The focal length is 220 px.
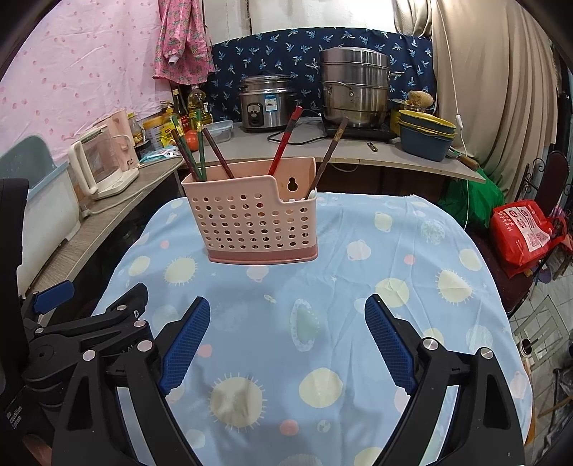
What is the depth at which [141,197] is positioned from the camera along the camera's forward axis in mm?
482

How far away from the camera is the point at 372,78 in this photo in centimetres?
58.2

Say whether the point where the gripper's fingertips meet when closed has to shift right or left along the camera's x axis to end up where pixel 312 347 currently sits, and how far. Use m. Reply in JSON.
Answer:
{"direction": "right", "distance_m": 0.028}

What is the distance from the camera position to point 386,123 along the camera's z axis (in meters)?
0.845

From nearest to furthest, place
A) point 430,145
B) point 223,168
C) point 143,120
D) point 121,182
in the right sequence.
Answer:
point 223,168 < point 121,182 < point 430,145 < point 143,120

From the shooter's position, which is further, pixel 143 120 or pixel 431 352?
pixel 143 120

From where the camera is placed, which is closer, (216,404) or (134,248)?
(216,404)

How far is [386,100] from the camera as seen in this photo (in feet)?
2.174

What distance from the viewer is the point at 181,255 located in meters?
0.376

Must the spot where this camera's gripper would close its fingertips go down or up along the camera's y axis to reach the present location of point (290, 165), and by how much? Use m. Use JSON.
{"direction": "up", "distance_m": 0.146}

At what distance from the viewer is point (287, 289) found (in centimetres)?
30.7

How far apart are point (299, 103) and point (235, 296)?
110.3 cm

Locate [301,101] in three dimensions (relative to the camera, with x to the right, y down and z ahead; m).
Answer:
(0.071, -0.747, 1.018)

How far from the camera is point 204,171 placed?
31.7cm

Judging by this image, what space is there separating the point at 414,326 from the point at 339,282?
0.125 m

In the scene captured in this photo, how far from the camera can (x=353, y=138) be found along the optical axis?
751 millimetres

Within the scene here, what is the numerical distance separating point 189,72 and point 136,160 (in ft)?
2.055

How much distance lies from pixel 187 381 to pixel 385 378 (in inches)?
9.06

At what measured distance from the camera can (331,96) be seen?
0.683m

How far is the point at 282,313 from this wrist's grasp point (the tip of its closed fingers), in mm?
159

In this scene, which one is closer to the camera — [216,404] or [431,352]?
[431,352]

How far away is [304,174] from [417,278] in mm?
232

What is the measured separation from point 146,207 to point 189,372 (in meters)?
0.627

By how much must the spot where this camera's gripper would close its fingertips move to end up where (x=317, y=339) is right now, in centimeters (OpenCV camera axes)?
(3.4, 8.1, 11.7)

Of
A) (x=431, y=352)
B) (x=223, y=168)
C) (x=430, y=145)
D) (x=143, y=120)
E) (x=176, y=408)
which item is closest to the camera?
(x=431, y=352)

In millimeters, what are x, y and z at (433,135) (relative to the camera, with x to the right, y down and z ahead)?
(461, -335, 535)

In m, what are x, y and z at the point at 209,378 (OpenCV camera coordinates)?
(-0.092, 0.161, 0.213)
